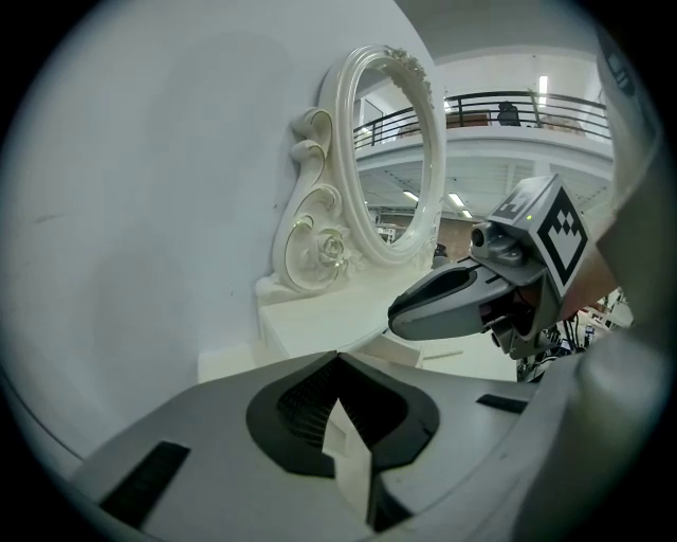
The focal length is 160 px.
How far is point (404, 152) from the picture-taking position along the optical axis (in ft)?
8.027

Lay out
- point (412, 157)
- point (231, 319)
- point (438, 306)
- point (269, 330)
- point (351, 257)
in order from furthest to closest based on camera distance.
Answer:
point (412, 157)
point (351, 257)
point (231, 319)
point (269, 330)
point (438, 306)

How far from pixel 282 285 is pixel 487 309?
0.261 meters

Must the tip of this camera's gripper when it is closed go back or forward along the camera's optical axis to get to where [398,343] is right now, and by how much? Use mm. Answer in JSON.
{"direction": "forward", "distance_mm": 128}

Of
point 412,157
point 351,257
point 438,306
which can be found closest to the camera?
point 438,306

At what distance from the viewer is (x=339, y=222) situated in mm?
296

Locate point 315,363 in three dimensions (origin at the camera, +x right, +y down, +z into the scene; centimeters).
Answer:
(-1.5, 5.6, 9.0)

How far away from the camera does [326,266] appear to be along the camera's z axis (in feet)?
0.949

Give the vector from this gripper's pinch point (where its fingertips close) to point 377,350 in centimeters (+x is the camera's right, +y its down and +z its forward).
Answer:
(5.9, 8.9, 15.7)

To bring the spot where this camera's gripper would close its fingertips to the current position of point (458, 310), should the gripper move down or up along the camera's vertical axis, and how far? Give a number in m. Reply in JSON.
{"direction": "up", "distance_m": 0.025}

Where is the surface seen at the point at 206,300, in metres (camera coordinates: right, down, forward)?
(-0.213, 0.046, 0.212)

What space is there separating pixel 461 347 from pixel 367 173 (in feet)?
12.929

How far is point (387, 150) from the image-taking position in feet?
8.615

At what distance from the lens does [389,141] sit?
8.537 ft

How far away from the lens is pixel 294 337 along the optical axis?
0.636ft

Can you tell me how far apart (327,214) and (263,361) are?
11.09 inches

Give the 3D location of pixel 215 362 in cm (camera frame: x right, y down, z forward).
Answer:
(-21.5, 15.7, 21.3)

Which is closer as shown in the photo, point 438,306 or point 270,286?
point 438,306

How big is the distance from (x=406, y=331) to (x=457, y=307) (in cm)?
4.8

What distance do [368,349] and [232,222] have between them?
1.038ft

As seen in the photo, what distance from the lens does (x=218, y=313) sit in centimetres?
22.8

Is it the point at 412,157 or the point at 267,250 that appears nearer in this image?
the point at 267,250

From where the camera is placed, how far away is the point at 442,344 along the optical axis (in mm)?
329

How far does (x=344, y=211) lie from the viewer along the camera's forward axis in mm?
288

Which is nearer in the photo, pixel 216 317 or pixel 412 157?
pixel 216 317

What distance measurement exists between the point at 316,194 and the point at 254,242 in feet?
0.421

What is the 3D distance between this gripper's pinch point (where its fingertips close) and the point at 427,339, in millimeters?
68
